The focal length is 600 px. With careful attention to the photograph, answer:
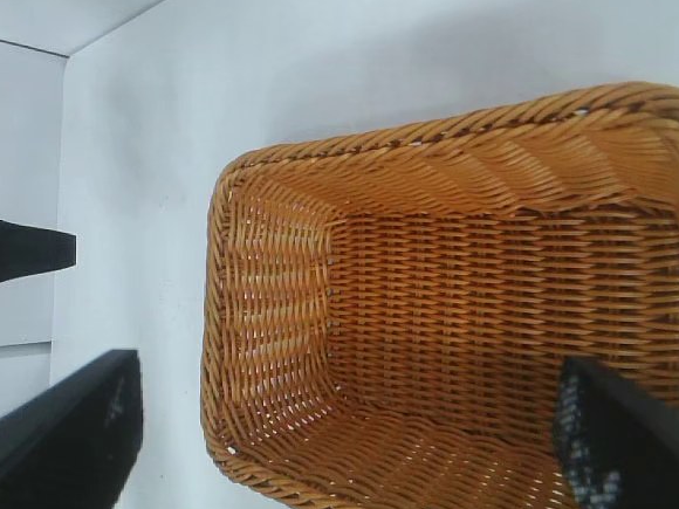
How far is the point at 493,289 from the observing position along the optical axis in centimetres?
31.7

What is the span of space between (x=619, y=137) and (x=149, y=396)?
18.32 inches

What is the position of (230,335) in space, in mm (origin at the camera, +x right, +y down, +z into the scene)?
(-62, 46, 344)

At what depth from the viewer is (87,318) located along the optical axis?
0.642m

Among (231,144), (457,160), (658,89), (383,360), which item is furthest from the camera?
(231,144)

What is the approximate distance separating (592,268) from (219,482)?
0.331 metres

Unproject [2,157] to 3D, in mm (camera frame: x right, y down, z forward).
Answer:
(-382, -111, 693)

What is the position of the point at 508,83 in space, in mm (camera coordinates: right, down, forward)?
(92, -93, 324)

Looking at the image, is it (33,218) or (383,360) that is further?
(33,218)

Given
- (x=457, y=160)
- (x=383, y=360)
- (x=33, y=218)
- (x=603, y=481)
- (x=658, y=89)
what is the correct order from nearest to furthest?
(x=603, y=481)
(x=658, y=89)
(x=457, y=160)
(x=383, y=360)
(x=33, y=218)

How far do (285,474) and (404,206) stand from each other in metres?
0.157

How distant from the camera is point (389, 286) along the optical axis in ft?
1.194

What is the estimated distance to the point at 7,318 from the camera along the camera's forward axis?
70.5 centimetres

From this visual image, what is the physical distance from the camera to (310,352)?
0.389m

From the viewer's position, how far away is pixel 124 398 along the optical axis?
11.2 centimetres

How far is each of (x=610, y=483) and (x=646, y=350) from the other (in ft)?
0.615

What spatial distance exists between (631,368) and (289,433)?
0.613 ft

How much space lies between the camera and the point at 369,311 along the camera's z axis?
0.374 metres

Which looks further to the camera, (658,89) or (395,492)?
(395,492)

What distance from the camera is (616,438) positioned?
9.9 cm

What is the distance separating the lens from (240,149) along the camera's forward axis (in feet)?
1.584

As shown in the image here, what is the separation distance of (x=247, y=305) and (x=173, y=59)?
12.31 inches

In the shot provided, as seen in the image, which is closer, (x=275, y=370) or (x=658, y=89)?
(x=658, y=89)
